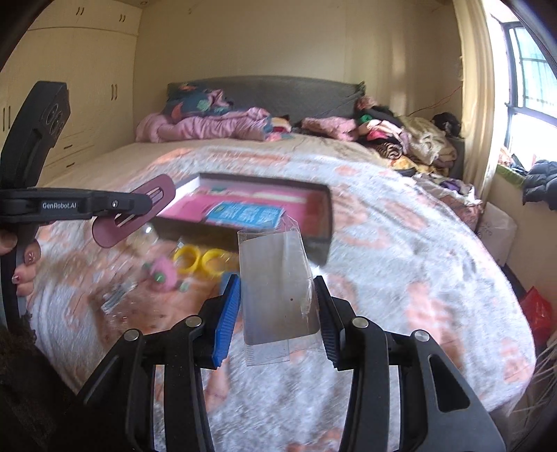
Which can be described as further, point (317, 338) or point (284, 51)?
point (284, 51)

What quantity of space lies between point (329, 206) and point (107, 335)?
362 mm

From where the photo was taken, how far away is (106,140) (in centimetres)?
183.4

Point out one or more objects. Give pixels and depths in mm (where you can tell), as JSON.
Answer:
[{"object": "small clear plastic box", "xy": [279, 292]}, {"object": "bed", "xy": [400, 243], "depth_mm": 310}]

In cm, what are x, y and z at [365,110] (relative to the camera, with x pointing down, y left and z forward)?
(-105.1, -78.9, 157.9)

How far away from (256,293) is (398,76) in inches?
107.07

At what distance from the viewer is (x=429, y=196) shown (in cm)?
53.9

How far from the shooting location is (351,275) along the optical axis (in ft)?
0.80

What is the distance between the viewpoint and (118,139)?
203.6 cm

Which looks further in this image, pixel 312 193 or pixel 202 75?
pixel 202 75

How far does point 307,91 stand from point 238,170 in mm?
1716

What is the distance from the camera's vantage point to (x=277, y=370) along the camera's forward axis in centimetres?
14.8

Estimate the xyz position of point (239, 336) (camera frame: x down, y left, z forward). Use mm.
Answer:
(98, 33, 176)

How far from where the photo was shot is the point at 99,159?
0.96 meters

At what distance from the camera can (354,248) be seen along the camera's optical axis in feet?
0.95

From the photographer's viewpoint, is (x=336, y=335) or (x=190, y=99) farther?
(x=190, y=99)

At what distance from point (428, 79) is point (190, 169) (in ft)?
9.06

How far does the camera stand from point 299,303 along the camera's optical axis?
0.11 metres
